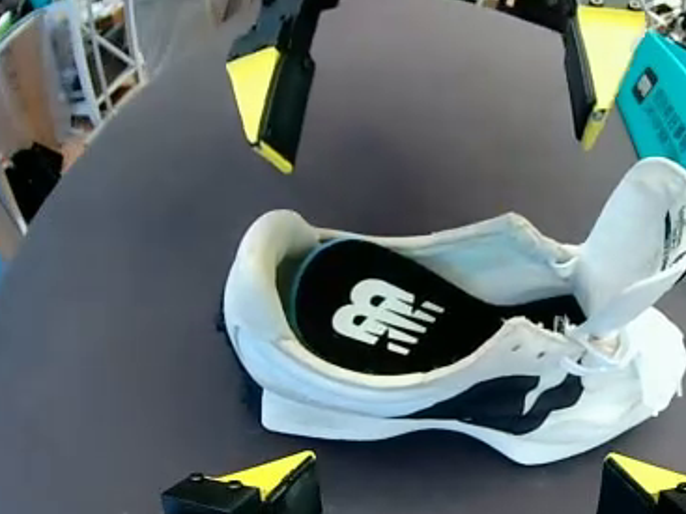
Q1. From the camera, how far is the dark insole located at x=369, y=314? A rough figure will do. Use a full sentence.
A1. The distance from the camera to the dark insole located at x=369, y=314 is 18 centimetres.

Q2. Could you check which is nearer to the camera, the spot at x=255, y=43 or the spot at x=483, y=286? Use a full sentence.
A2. The spot at x=255, y=43 and the spot at x=483, y=286 differ in depth, and the closer of them is the spot at x=255, y=43.

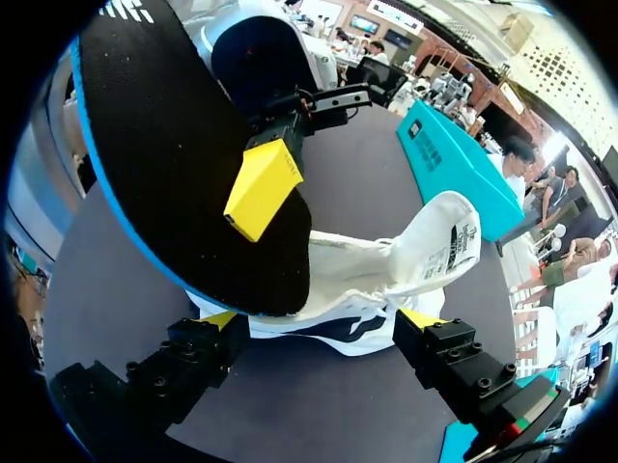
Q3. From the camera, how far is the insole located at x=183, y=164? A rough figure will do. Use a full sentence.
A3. The distance from the camera to the insole located at x=183, y=164 is 5 centimetres.

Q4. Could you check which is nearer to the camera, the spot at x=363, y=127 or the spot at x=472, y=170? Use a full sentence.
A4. The spot at x=363, y=127 and the spot at x=472, y=170 differ in depth, and the closer of them is the spot at x=472, y=170.

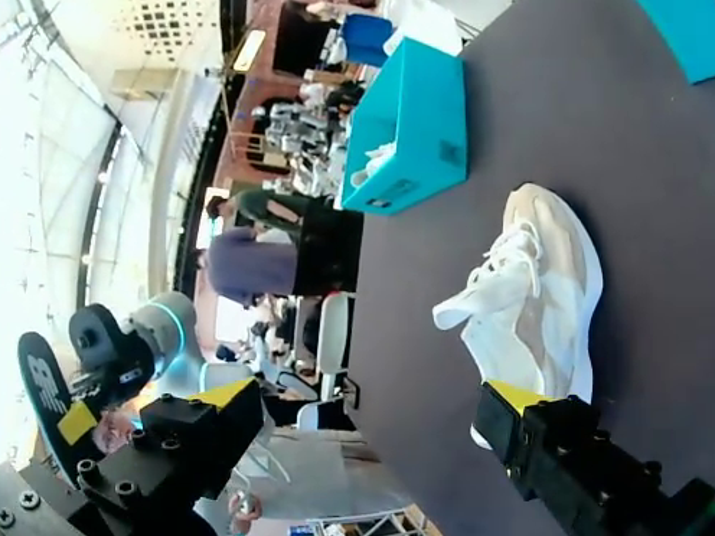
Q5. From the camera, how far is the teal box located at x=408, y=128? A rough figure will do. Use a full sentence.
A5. The distance from the camera to the teal box located at x=408, y=128 is 46 centimetres.

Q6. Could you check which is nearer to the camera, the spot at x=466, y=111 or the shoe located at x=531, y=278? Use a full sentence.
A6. The spot at x=466, y=111 and the shoe located at x=531, y=278 differ in depth, and the closer of them is the shoe located at x=531, y=278.

